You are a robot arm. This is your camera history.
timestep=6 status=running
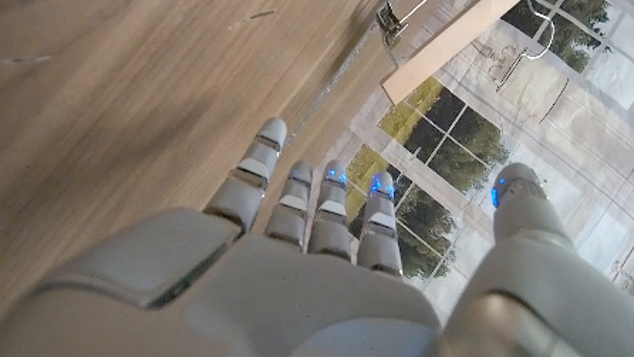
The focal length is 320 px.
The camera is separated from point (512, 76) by 606 millimetres.
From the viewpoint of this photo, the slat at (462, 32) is 301 millimetres away.
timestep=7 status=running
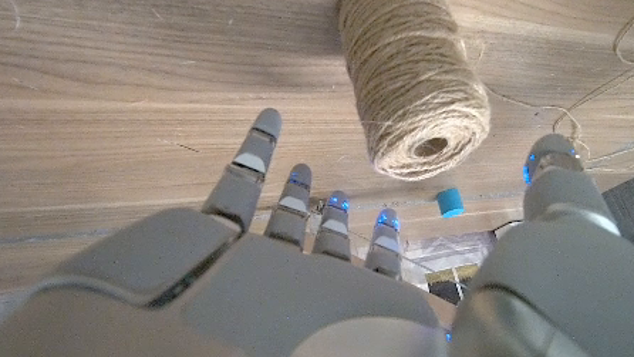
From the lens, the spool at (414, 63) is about 153 millimetres away.
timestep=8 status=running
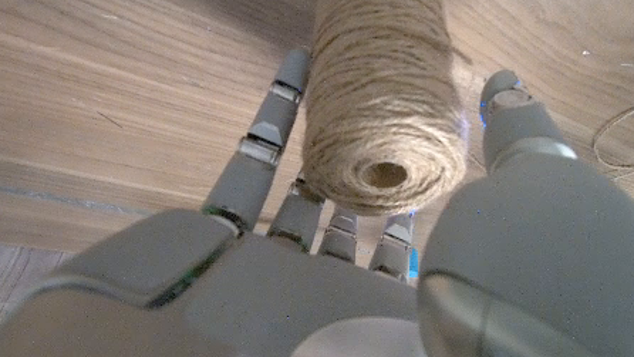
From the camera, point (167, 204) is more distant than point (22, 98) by 147 millimetres.
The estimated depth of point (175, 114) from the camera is 279 millimetres.
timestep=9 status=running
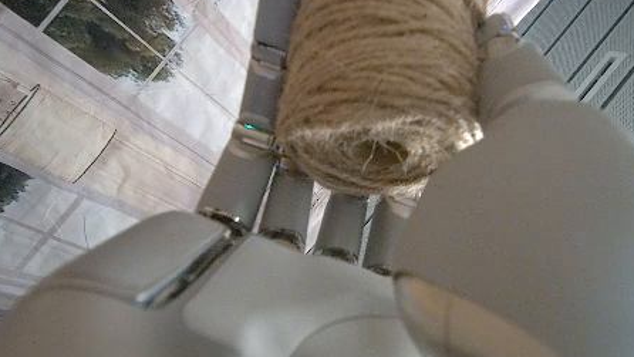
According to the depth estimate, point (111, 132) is 595 millimetres from the camera.
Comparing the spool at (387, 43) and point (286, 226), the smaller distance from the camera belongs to the spool at (387, 43).
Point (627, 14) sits 1291 millimetres from the camera.
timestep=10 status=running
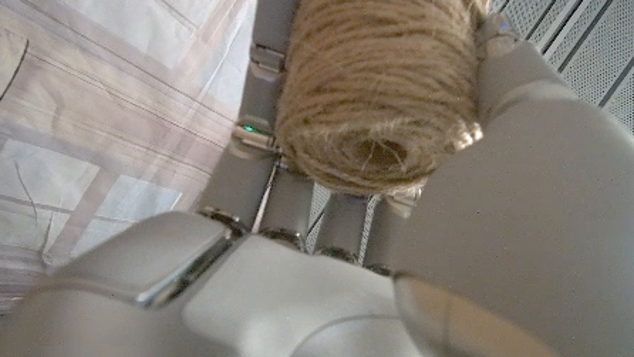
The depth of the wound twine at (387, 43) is 82 millimetres.
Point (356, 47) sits 84 millimetres from the camera.
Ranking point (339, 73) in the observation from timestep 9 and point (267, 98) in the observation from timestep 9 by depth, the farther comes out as point (267, 98) in the observation from timestep 9.
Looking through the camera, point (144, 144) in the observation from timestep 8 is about 322 millimetres away.
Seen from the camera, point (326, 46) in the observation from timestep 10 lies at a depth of 89 millimetres.
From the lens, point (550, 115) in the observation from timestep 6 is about 586 millimetres away.
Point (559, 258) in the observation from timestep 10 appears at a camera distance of 43 millimetres.
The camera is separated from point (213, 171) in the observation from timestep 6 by 276 millimetres.
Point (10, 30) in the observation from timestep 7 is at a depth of 209 millimetres.
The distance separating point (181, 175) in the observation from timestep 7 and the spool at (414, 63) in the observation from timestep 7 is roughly 296 millimetres.
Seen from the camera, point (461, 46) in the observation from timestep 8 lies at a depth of 188 millimetres.
